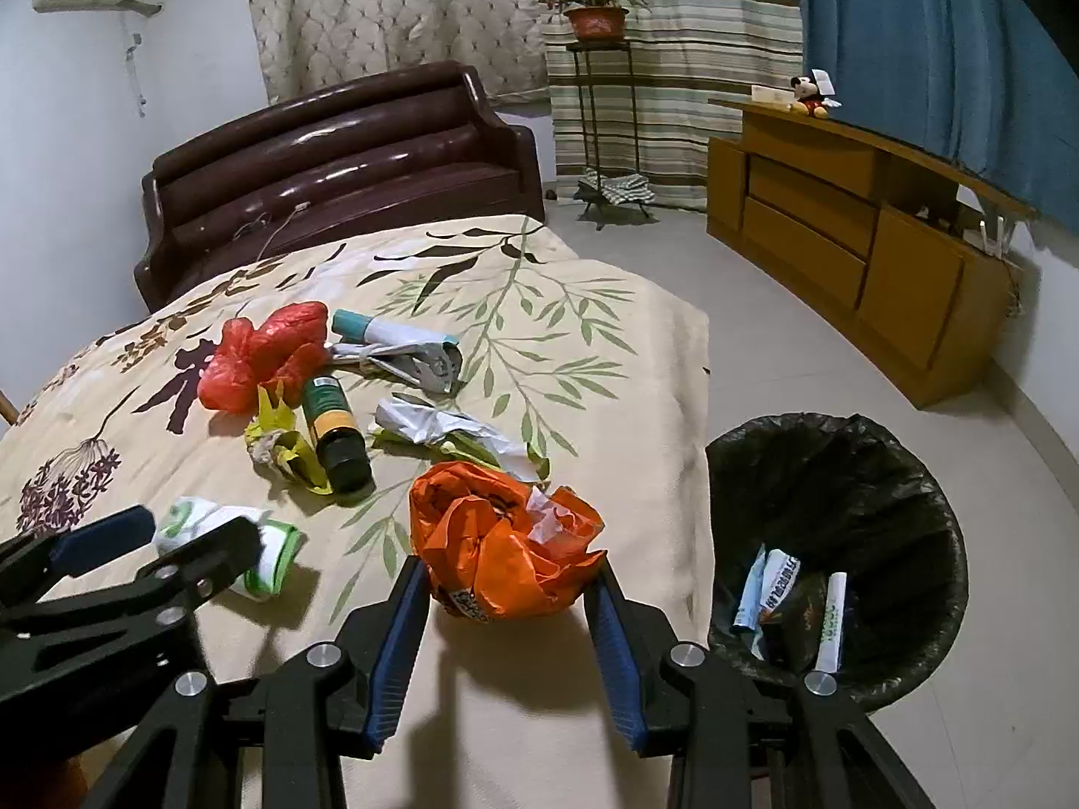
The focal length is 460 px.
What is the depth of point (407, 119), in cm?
188.2
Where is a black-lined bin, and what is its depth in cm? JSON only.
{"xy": [841, 460], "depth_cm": 30.9}
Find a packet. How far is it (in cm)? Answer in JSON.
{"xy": [270, 562], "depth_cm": 13.9}
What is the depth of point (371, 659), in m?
0.077
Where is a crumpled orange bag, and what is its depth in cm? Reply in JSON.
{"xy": [499, 540], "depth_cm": 10.6}
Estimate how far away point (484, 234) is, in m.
0.430
